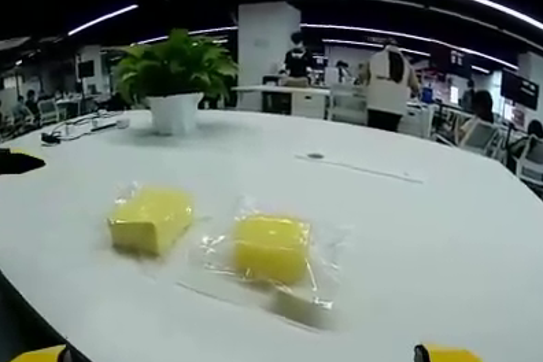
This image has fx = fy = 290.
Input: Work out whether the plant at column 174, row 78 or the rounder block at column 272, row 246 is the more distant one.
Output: the plant
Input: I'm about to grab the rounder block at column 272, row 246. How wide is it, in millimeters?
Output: I'd estimate 72mm.
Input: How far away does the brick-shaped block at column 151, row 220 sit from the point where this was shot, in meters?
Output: The brick-shaped block at column 151, row 220 sits about 0.305m away.
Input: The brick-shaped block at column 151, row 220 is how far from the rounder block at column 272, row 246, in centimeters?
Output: Close to 13.5cm.
